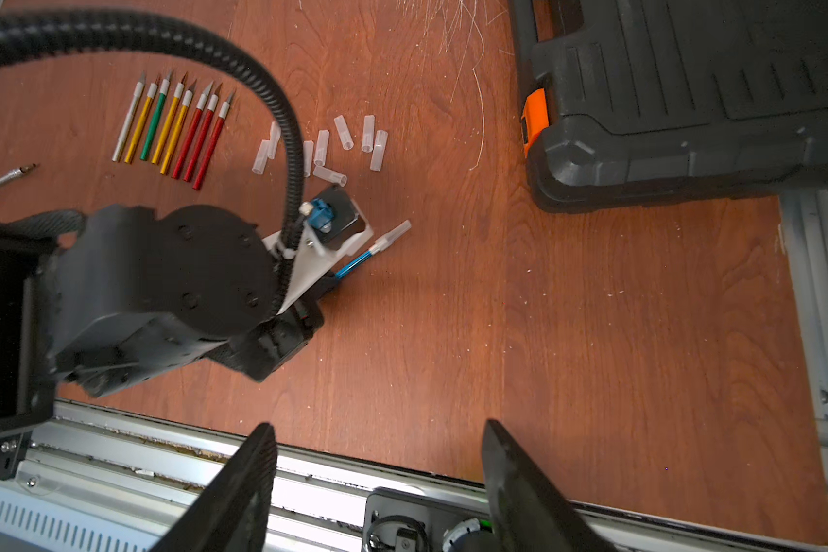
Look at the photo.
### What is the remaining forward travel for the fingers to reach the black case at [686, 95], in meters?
Close to 0.202m.

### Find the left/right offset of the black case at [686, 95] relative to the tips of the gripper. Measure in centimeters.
Maybe 22.3cm right.

